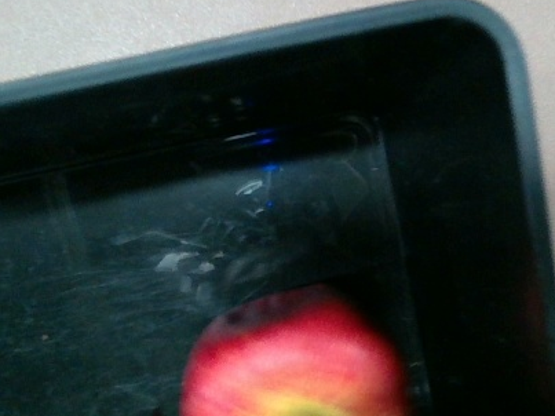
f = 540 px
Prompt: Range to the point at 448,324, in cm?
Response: Close to 15.7 centimetres.

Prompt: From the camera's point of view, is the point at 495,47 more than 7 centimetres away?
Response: yes

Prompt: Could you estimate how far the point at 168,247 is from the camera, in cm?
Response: Roughly 18.9 centimetres.

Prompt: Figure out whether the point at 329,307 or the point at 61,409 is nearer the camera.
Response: The point at 329,307, by the look of it.

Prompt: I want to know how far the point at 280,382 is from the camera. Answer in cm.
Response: It's roughly 12.7 centimetres from the lens.

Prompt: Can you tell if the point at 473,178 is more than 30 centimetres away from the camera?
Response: no

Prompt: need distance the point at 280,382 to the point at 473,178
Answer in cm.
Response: Approximately 6.6 centimetres.

